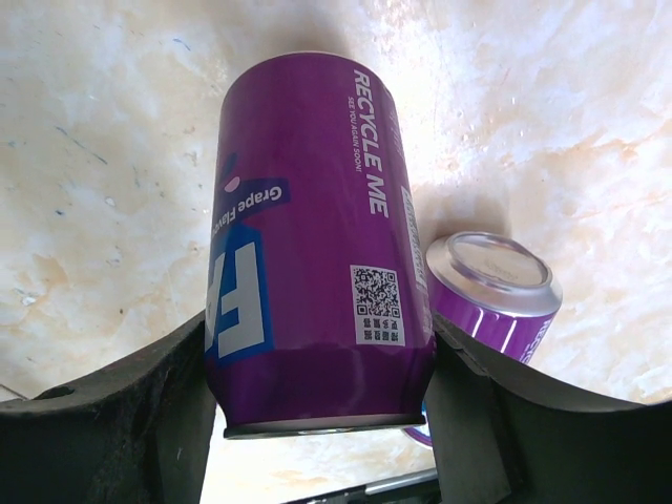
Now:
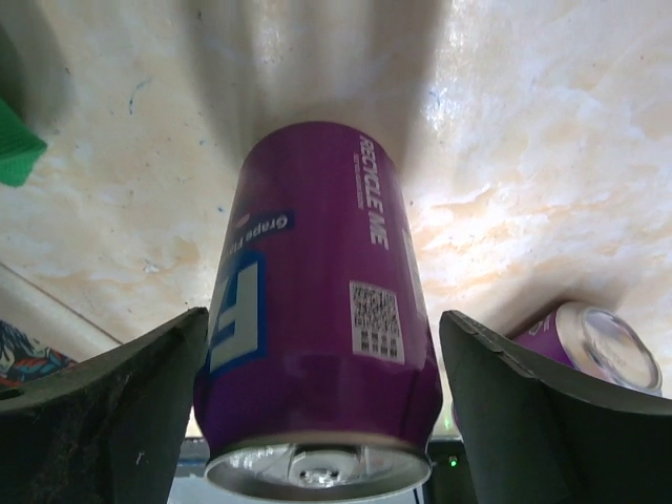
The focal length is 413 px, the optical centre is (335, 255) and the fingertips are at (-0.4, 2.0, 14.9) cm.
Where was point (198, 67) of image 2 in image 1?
out of view
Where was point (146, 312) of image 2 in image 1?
[46, 356]
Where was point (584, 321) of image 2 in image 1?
[452, 247]
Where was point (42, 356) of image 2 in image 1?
out of view
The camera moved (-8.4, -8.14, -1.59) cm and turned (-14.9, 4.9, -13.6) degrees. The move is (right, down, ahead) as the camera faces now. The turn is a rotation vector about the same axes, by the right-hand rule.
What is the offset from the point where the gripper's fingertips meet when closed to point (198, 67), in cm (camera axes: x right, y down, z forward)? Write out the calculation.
Match in image 1: out of view, so can't triangulate
Depth by eye ~ 13.9 cm
Right of the camera = (x - centre x) * depth / focal length = (198 - 335) * 13.9 / 413 = -4.6 cm
Down from the camera = (y - centre y) * depth / focal length = (67 - 255) * 13.9 / 413 = -6.3 cm
Offset = (right, down, depth) - fingertips = (-4.6, -6.3, 13.9) - (-0.4, 2.0, 14.9) = (-4.2, -8.3, -1.0) cm
Would closing now pinch that exact spot? no
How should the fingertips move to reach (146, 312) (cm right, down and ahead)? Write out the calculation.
Match in image 1: (46, 356)
Lens distortion: small
Without the rotation = (46, 356) rotated by (14.9, -4.9, 13.6) degrees = (-11, 172)
Parallax in x = -11 - 146 = -157 px
Pixels from centre = -11 - 335 = -346 px
Depth = (focal length * move right - pixels from centre * move ahead) / parallax = (413 * (-8.4) - (-346) * (-1.59)) / (-157) = (-3469.2 - 550.14) / (-157) = -4019.34 / (-157) = 25.6 cm
Right of the camera = (x - centre x) * depth / focal length = (146 - 335) * 25.6 / 413 = -11.7 cm
Down from the camera = (y - centre y) * depth / focal length = (312 - 255) * 25.6 / 413 = 3.5 cm
Offset = (right, down, depth) - fingertips = (-11.7, 3.5, 25.6) - (-0.4, 2.0, 14.9) = (-11.3, 1.5, 10.7) cm
Would closing now pinch that exact spot? no
